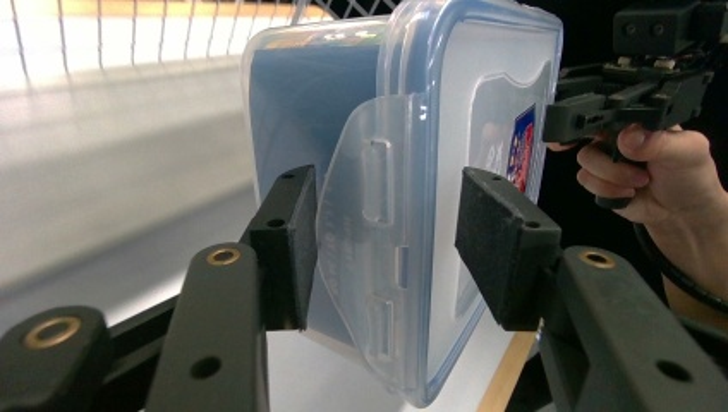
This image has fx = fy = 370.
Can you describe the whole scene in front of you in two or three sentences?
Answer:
A translucent, bluish plastic container with a latched lid appears on its side between two black gripper jaws. To the left is a pale surface with wire mesh along the top. On the right, a hand holds a black mechanical device against a very dark background.
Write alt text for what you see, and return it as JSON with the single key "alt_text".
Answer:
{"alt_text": "Translucent plastic storage container tilted on its side between black gripper jaws, with a hand holding a black device at the right"}
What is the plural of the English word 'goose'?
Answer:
Geese
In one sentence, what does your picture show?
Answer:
A clear plastic container with a clip-on lid sits between two dark gripper jaws, while a person's hand holds another black device on the right.
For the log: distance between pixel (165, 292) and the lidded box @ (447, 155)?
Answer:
8.3in
